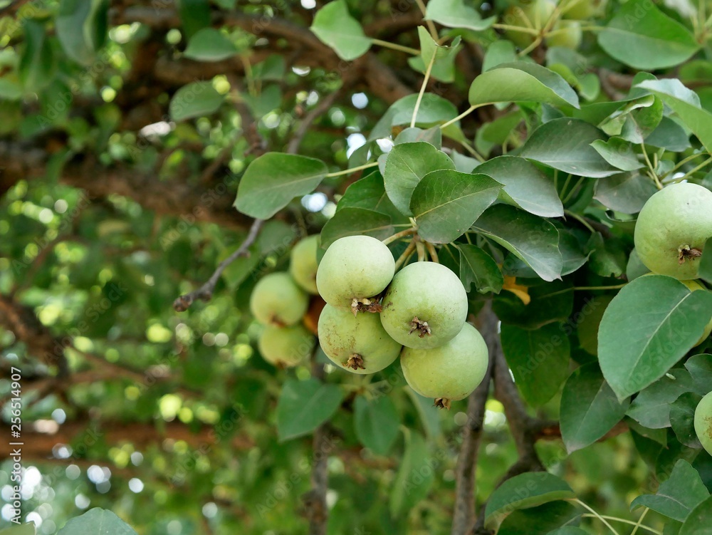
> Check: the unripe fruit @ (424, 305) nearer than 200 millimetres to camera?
no
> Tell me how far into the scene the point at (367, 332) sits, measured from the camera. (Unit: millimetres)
about 502 millimetres
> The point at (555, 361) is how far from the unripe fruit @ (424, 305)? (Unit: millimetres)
about 153 millimetres
